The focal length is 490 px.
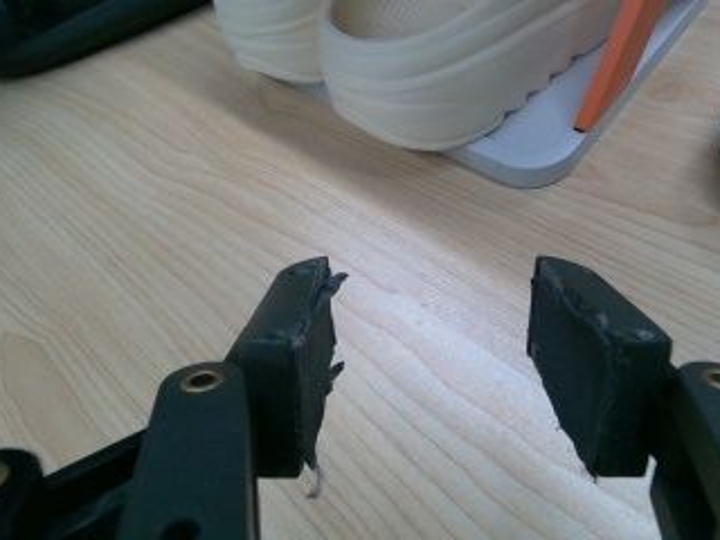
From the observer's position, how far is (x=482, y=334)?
183 millimetres

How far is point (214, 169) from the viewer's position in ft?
0.89

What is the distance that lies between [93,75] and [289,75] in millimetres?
186

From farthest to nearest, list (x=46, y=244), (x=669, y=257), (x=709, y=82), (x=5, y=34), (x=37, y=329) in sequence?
(x=5, y=34)
(x=46, y=244)
(x=37, y=329)
(x=709, y=82)
(x=669, y=257)

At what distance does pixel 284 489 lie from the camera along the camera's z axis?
17.4 centimetres

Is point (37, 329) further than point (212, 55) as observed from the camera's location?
No

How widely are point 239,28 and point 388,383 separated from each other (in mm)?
186

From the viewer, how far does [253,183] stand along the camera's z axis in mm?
257

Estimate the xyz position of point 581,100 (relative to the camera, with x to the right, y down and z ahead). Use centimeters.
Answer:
(10.0, -7.6, 21.2)

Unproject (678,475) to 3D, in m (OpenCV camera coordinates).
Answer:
(0.044, 0.028, 0.064)

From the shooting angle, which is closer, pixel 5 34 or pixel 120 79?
pixel 120 79

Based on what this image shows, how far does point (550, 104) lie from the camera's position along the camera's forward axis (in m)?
0.21

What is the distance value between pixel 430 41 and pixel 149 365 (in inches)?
6.90

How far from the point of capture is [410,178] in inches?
9.07

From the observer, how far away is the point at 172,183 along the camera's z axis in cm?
27.4

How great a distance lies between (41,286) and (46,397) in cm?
6.4

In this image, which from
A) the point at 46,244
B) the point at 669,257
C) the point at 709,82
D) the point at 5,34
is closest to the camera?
the point at 669,257

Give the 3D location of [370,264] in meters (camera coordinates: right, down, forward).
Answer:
(0.005, -0.002, 0.212)

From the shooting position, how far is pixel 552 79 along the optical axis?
22.2 centimetres

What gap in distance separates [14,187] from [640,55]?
1.147 ft

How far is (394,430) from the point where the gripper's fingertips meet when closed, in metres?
0.08

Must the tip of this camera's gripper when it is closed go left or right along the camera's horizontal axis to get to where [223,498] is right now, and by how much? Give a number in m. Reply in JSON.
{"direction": "left", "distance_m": 0.031}

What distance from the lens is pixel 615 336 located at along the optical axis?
6.9 centimetres

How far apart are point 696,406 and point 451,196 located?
16.7 cm

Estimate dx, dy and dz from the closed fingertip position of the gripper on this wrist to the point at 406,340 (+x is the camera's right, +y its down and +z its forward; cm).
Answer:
(0.2, 2.1, 7.8)

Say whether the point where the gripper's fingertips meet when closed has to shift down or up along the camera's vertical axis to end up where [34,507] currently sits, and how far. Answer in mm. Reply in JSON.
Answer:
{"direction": "down", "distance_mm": 20}
